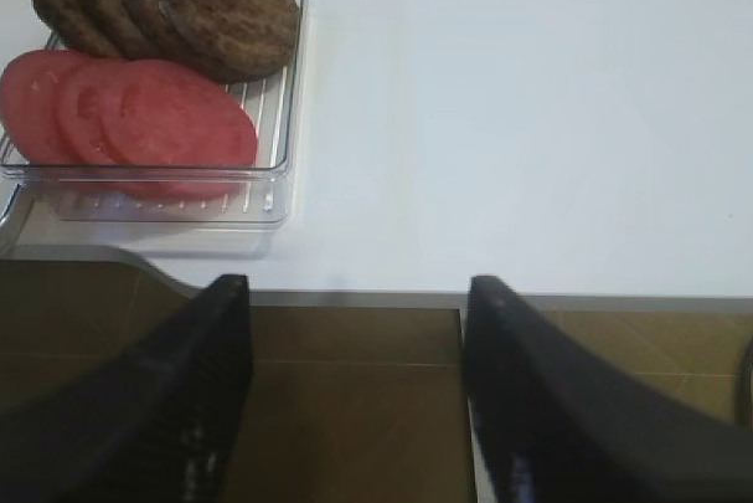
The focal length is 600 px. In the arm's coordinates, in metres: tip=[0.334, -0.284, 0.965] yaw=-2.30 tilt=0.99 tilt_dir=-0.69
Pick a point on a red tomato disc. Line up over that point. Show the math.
Red tomato disc: at (30, 80)
Going straight down, the gripper lands at: (380, 495)
Offset right in the image ~ -0.160 m
Offset up in the image ~ 0.170 m
Image right, in the arm's axes = (cos(yaw), sin(yaw)) = (cos(-2.30), sin(-2.30)) = (-0.666, -0.746)
Image up, in the arm's axes = (-sin(yaw), cos(yaw)) = (0.746, -0.666)
Move = offset right * image right + offset up * image up = -0.160 * (-0.666, -0.746) + 0.170 * (0.746, -0.666) = (0.233, 0.006) m
Target = tip + move = (0.334, -0.284) + (0.233, 0.006) = (0.567, -0.278) m
Length of the move = sqrt(0.233**2 + 0.006**2) = 0.233 m
Lined up to begin with (within 0.02 m)? 0.233 >= 0.02, so no
